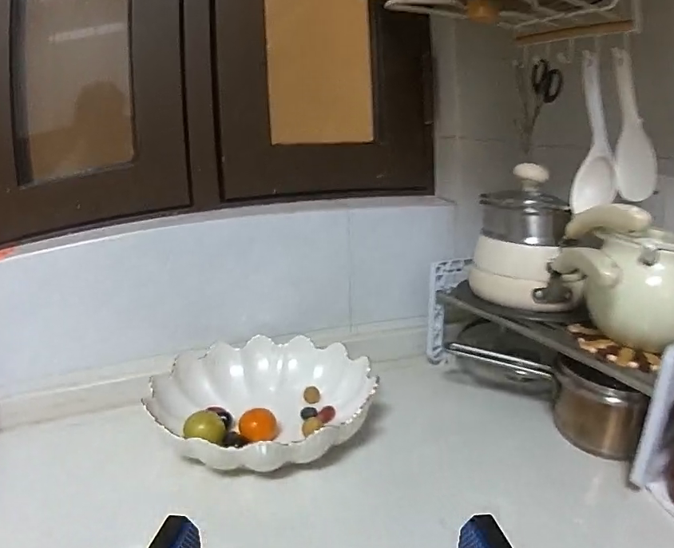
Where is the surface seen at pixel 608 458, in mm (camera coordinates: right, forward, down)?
(332, 499, 205)

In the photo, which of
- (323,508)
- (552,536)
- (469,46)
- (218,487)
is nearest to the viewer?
(552,536)

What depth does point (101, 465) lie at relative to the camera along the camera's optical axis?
1.699 ft

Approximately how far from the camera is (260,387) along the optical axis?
67.5cm

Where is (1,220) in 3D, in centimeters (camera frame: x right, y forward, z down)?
(-49.8, 62.0, -11.1)

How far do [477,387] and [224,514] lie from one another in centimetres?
41.8

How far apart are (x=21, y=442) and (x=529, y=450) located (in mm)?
684

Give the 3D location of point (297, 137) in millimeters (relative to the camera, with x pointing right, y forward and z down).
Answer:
(-61, 766, -219)

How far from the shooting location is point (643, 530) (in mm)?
376

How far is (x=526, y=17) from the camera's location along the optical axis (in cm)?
55.7

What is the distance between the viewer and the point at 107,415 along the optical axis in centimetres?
63.3

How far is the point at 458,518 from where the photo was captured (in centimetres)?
42.1

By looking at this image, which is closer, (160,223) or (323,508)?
(323,508)

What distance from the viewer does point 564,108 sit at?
60.2cm

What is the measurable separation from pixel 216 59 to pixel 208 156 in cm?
15.5

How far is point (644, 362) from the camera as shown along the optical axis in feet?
1.50

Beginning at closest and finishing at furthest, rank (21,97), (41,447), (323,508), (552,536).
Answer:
(552,536) < (323,508) < (41,447) < (21,97)

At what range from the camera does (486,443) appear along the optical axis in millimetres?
548

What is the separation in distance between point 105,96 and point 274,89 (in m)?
0.26

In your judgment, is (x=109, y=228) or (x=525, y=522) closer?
(x=525, y=522)

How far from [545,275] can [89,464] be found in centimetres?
62.1

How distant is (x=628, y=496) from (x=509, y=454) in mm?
153

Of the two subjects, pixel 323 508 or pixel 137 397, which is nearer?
pixel 323 508
